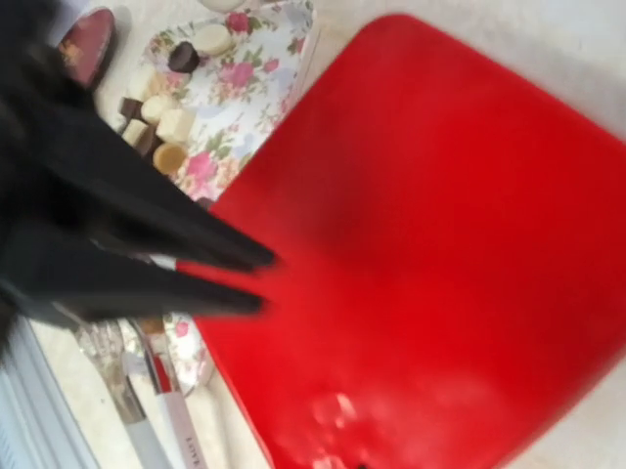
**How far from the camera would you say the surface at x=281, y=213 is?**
Approximately 23.8 cm.

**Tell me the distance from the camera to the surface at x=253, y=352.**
Approximately 22.3 cm.

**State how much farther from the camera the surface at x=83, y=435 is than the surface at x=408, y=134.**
Approximately 16.9 cm.

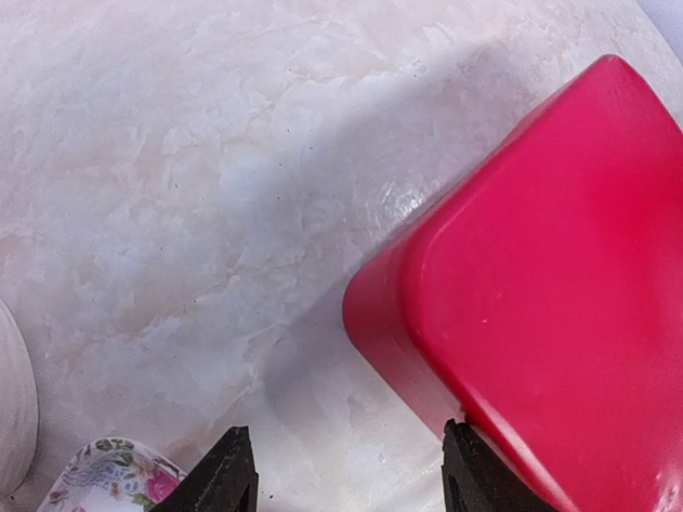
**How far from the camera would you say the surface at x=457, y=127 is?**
Approximately 17.8 cm.

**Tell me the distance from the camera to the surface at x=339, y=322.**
Approximately 14.5 cm.

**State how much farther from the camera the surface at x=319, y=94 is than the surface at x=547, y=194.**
Approximately 7.1 cm.

